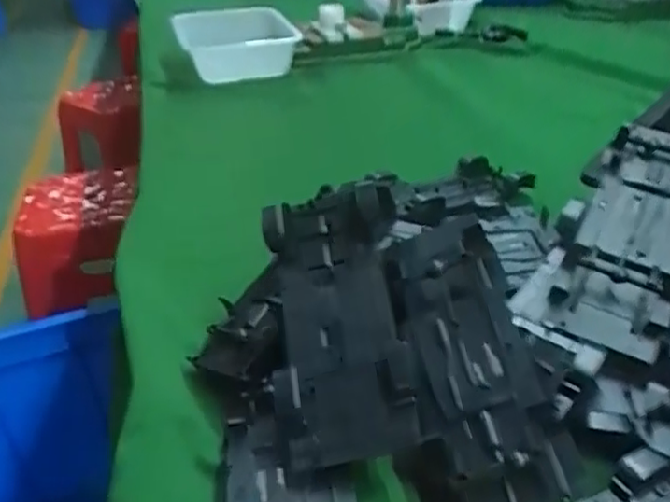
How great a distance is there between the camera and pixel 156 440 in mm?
390

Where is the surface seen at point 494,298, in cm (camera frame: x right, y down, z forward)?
(9.7, 2.9, 39.2)

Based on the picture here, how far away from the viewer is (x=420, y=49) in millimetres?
1143

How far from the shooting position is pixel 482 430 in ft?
1.130

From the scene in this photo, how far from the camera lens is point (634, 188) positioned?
0.467 metres

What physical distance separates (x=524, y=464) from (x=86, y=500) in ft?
2.585

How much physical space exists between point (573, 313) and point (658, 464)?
11.6 cm

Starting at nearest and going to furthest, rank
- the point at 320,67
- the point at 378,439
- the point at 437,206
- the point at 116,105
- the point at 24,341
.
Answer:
the point at 378,439 → the point at 437,206 → the point at 24,341 → the point at 320,67 → the point at 116,105

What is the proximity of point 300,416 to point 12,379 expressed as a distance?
614 millimetres

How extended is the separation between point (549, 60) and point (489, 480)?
2.620ft

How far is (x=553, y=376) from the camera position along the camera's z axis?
1.169 ft

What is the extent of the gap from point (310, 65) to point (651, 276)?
755mm

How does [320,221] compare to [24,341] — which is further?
[24,341]

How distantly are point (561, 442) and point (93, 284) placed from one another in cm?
124.1

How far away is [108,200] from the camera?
136.3 centimetres

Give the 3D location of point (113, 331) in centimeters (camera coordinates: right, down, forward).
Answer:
(-27.6, 10.1, 82.8)

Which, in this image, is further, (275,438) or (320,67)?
(320,67)

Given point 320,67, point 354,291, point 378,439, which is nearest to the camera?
point 378,439

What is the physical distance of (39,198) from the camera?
57.41 inches

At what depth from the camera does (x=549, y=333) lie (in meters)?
0.413

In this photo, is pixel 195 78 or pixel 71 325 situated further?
pixel 195 78

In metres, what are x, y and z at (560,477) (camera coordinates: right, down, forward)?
(0.113, 0.114, 0.320)

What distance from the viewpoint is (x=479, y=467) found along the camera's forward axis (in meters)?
0.330
